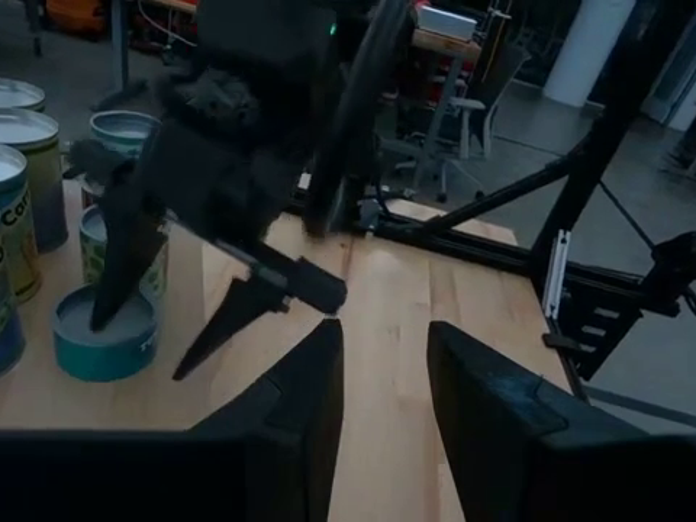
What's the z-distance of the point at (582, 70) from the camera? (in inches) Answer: 210.4 inches
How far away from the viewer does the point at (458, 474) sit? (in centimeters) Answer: 8.6 centimeters
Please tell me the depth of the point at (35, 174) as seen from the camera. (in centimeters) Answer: 35.1 centimeters
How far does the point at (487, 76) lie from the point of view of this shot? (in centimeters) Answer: 316.3 centimeters
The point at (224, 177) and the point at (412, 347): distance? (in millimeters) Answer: 458 millimeters
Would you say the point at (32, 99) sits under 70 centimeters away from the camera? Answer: yes
